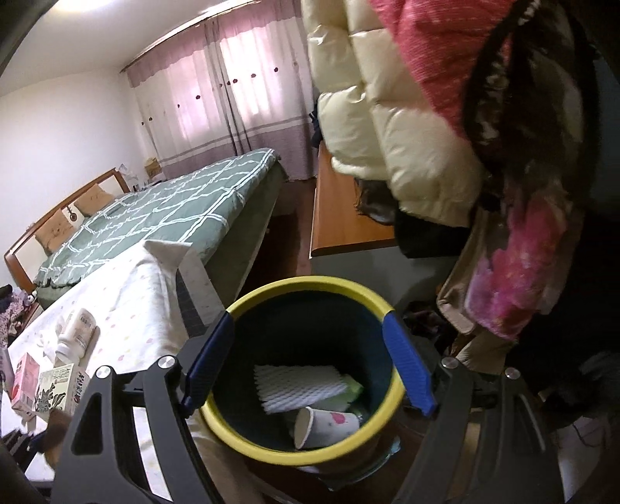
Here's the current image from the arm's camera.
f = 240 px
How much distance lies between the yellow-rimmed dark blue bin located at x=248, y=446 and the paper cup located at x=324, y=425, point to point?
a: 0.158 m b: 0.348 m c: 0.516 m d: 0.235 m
a
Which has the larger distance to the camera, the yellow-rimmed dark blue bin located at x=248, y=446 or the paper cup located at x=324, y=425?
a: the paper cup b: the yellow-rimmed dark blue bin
a
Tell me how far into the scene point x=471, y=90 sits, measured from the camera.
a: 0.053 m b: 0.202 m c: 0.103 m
c
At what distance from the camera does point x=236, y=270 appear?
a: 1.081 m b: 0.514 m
a
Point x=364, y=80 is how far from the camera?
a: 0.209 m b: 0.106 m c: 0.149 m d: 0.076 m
a
